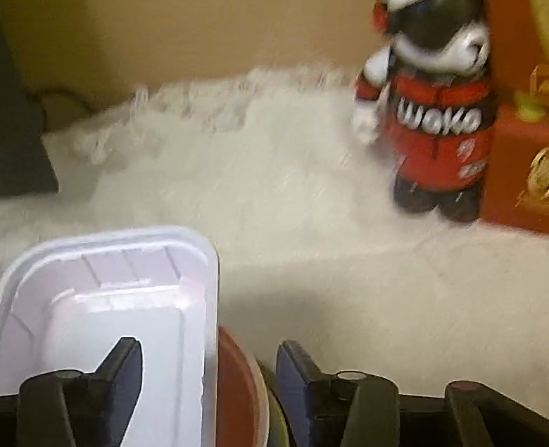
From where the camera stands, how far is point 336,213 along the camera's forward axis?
48.7 centimetres

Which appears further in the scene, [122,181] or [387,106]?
[122,181]

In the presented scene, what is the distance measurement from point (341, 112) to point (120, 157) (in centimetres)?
22.2

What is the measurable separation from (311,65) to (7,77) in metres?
0.277

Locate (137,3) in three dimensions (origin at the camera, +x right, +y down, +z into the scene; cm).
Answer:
(-12.9, -21.6, 47.1)

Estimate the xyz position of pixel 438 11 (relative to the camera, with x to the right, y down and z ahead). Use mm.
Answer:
(117, -145, 332)

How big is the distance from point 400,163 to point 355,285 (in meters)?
0.111

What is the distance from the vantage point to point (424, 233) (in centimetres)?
46.9

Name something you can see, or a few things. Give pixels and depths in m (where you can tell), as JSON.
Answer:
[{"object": "white rectangular plastic tray", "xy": [102, 315], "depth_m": 0.268}, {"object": "red jacket", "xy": [433, 89], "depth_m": 0.379}, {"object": "white fluffy cloth", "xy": [272, 189], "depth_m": 0.494}, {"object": "red bowl", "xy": [237, 414]}]

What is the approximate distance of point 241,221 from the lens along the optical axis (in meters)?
0.490

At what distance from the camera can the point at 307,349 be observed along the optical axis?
399 millimetres

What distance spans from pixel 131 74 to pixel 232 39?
11.7 centimetres

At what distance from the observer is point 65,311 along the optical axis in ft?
0.887

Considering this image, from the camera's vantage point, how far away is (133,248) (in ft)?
0.856

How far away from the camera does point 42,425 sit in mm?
72

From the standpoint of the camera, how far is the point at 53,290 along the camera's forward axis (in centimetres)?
27.0

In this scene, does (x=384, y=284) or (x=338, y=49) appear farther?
(x=338, y=49)

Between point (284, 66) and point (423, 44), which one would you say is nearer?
point (423, 44)
